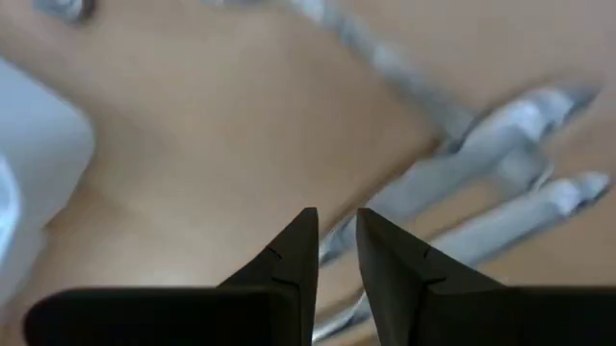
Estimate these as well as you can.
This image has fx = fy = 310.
From the camera's point of view, is pixel (529,80) more than 9 inches away? Return a boolean.
=> False
Relative to the camera, is pixel (419,76) nearer than pixel (125,220)? Return a boolean.
=> True
Do you think pixel (302,236) or pixel (325,155) is closer to the camera? Answer in a sentence.
=> That's pixel (302,236).
the depth at pixel (557,262)? Answer in a sentence.
=> It's 5.4 inches away.
Depth reading at pixel (448,50)? Answer in a sentence.
=> It's roughly 4.3 inches from the lens.
Determine the distance from pixel (557,262) to pixel (448,50). Answer in a sentence.
=> They're about 4.2 inches apart.
Quick check: how far is pixel (302,236) from pixel (529,80)? Tell me briefly.
=> Around 3.9 inches, point to point.
